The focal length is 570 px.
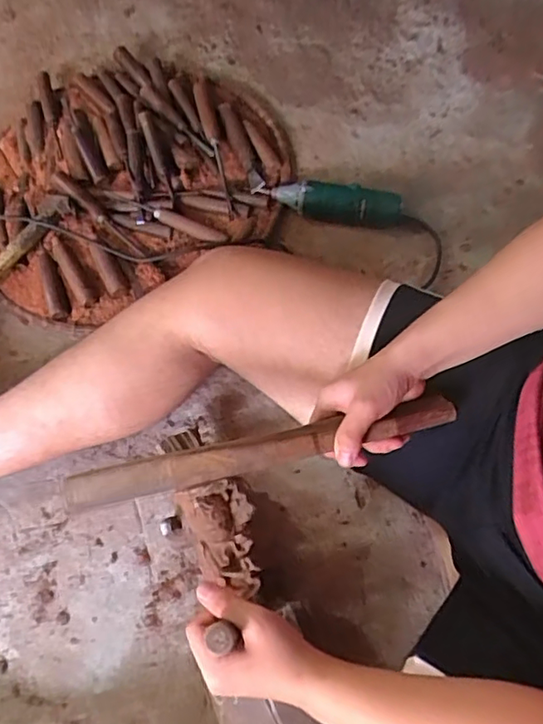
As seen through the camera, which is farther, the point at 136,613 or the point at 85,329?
the point at 85,329

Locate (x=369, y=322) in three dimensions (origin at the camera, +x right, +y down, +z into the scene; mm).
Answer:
(99, -40, 576)

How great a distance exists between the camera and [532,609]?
468 millimetres

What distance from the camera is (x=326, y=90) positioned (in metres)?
0.932

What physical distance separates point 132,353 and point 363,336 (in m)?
0.255

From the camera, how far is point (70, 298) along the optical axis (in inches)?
32.75

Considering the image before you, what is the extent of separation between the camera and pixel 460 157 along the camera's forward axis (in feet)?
2.841

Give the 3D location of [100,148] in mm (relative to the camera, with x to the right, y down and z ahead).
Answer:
(-261, -326, 876)

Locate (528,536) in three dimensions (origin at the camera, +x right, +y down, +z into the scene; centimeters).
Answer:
(19.8, 13.4, 44.2)

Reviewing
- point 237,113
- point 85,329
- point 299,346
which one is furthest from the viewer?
point 237,113

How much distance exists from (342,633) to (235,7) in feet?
3.278

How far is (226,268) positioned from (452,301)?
0.257 meters

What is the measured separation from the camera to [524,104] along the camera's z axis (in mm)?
870

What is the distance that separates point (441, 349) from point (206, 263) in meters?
0.296

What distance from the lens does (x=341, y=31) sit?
3.205 feet

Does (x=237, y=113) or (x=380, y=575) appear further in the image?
(x=237, y=113)

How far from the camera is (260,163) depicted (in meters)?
0.884

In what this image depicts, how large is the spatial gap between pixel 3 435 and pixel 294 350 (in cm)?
35.3

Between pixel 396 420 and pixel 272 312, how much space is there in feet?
0.577

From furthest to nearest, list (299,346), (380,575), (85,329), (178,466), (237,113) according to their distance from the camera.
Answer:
(237,113) → (85,329) → (380,575) → (299,346) → (178,466)

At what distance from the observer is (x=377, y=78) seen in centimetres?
93.1

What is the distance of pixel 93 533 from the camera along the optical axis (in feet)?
2.307

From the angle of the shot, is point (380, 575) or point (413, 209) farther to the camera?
point (413, 209)
